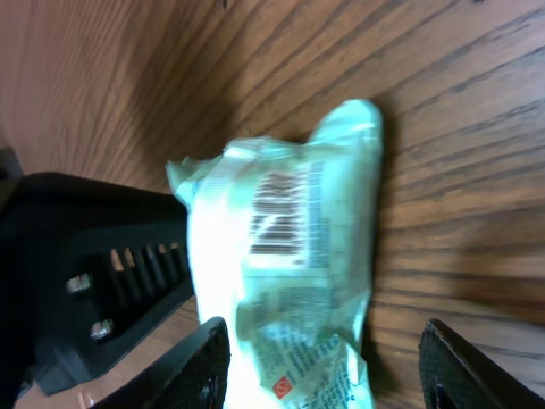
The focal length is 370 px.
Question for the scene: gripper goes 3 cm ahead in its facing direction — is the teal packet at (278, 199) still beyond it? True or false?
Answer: False.
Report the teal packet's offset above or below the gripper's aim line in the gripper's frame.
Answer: Up: 3.0 cm.
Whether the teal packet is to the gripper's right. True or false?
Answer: False.
